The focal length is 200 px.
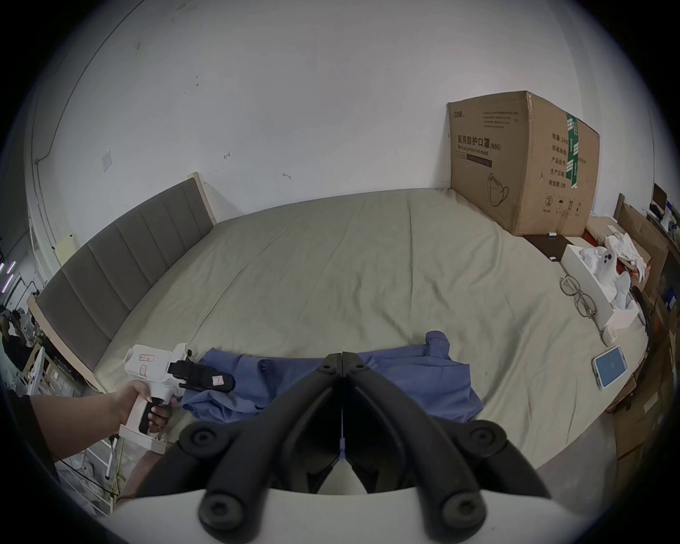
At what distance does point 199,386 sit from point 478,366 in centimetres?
45.0

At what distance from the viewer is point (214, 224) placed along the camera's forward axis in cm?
117.1

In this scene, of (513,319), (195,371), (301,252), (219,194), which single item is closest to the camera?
(195,371)

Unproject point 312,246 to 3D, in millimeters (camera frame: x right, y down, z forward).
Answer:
(-87, -82, 628)

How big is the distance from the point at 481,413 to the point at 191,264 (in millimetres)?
1024

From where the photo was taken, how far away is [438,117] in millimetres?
768

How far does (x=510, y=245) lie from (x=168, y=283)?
49.42 inches

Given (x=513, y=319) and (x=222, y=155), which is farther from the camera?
(x=222, y=155)

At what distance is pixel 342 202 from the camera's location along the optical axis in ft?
3.133

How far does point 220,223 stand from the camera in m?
1.145

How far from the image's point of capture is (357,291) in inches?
16.98

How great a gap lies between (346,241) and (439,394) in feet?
1.611

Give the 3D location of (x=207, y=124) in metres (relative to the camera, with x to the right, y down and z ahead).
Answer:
(-0.776, -0.868, 0.798)

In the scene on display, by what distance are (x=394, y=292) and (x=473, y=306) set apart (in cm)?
16.9

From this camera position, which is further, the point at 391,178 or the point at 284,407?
the point at 391,178

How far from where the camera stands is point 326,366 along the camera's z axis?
9.3 cm

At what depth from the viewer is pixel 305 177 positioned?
1.027 meters

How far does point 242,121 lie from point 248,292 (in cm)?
98.4

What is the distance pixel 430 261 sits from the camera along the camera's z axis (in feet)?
1.553

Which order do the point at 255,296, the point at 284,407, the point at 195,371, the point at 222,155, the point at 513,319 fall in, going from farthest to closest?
the point at 222,155 > the point at 255,296 > the point at 513,319 > the point at 195,371 > the point at 284,407

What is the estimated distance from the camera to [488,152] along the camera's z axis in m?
0.549

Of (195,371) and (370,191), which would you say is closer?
(195,371)

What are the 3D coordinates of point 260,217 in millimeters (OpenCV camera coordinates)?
(-426, -292, 1002)
